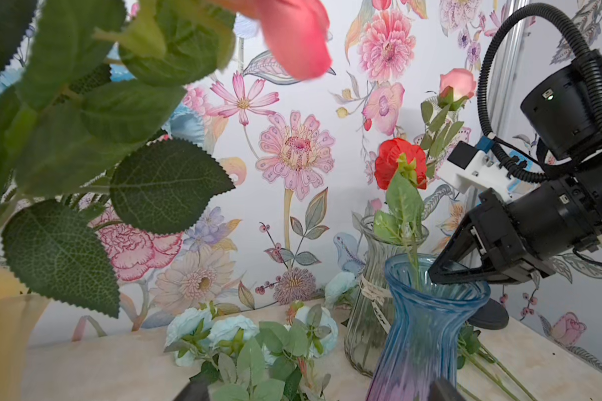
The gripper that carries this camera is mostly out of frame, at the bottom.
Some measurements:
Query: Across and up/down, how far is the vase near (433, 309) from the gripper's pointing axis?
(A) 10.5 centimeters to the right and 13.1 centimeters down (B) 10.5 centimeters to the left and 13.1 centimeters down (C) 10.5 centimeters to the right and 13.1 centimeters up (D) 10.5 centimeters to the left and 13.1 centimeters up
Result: (A)
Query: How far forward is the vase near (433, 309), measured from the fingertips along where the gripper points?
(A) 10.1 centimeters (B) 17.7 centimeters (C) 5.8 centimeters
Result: (B)
